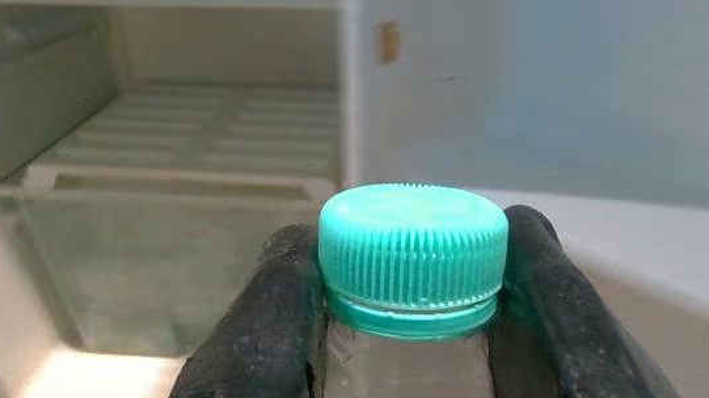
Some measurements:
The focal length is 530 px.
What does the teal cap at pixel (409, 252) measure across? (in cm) 2.8 cm
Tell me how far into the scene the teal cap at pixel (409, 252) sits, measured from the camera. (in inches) 2.8 in
